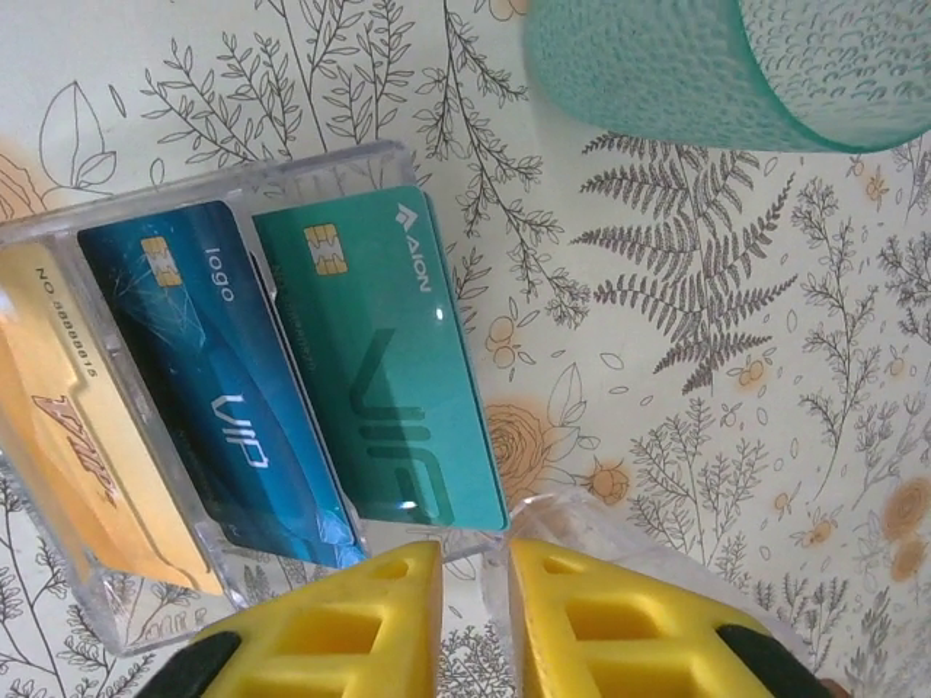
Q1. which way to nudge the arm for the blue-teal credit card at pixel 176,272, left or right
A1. Left, as far as I can tell.

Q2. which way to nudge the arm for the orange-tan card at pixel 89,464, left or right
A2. Left, as far as I can tell.

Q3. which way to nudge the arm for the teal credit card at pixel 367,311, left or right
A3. Left, as far as I can tell.

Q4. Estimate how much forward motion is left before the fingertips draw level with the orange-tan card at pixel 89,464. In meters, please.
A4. About 0.047 meters, forward only.

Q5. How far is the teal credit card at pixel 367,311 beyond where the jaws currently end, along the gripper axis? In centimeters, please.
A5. 5.1 centimeters more.

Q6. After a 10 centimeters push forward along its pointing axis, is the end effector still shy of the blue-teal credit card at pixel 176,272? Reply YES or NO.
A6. NO

